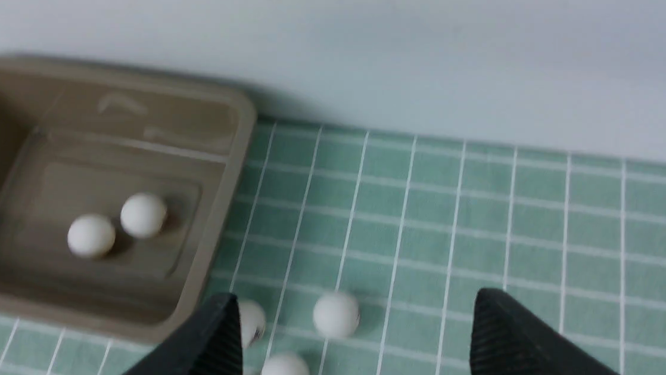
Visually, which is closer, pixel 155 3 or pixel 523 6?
pixel 523 6

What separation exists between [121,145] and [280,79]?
20.5 centimetres

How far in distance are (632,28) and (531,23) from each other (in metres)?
0.06

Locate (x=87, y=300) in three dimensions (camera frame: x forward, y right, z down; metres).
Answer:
(0.508, -0.229, 0.106)

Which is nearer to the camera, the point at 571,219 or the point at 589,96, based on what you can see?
the point at 589,96

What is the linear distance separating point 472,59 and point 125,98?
0.31m

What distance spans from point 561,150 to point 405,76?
0.18 meters

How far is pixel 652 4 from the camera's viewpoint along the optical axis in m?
0.33

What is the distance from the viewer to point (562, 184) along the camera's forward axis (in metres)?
0.50

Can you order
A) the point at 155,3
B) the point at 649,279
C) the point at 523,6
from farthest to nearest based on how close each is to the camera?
the point at 649,279 > the point at 155,3 > the point at 523,6

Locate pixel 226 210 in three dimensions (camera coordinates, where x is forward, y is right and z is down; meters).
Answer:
(0.431, -0.085, 0.018)

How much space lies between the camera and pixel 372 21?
1.264 ft

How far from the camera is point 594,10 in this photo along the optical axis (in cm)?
34.3

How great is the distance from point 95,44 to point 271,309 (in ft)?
0.91

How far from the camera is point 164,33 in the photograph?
0.44m

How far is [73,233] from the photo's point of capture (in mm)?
502

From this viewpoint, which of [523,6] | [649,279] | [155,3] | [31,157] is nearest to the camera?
[523,6]

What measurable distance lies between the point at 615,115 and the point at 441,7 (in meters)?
0.19

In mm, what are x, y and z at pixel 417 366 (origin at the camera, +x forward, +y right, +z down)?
(453, 71, 151)

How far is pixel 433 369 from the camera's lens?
1.480 feet

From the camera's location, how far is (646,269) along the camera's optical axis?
46.3 cm

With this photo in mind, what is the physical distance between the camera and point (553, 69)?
402 mm
